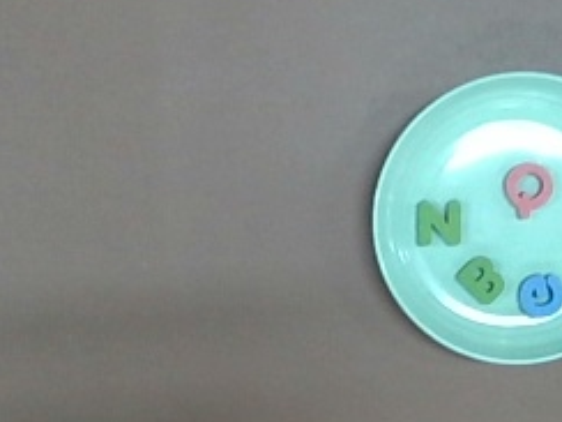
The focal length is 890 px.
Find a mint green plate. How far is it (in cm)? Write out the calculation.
Pixel: (523, 197)
Edge pixels: (520, 72), (520, 363)
Span in the image = 363 − 72 = 291 px
Physical span ≈ 19.8 cm
Distance = focal length × physical span ÷ span in the image = 890 × 19.8 ÷ 291 = 60.6 cm
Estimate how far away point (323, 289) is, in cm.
64.0
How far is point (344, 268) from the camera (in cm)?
63.8
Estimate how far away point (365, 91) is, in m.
0.62
